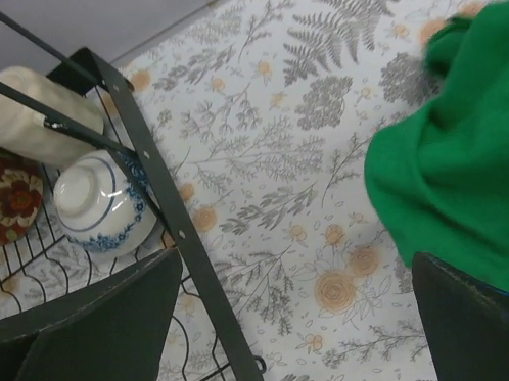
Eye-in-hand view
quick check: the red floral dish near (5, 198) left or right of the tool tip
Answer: Left, no doubt.
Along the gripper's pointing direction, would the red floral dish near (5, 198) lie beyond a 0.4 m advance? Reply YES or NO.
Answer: NO
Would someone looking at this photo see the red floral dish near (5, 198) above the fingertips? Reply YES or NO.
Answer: YES.
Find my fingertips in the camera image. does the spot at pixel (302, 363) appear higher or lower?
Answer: The spot at pixel (302, 363) is lower in the camera image.
